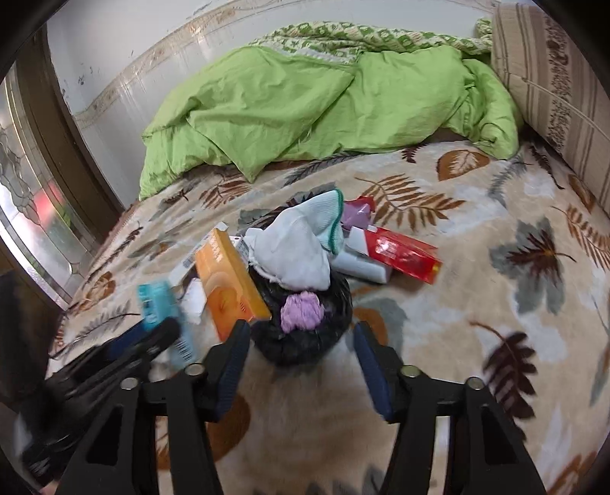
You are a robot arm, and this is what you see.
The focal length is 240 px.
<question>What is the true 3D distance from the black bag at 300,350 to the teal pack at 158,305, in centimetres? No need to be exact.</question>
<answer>12cm</answer>
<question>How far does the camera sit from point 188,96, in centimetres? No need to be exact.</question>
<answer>39cm</answer>
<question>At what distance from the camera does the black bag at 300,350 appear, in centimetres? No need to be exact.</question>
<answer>16cm</answer>
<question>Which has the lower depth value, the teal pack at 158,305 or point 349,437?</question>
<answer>point 349,437</answer>
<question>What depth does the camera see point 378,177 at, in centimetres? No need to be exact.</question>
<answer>35cm</answer>
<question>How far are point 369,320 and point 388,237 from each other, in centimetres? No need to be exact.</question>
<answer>7cm</answer>
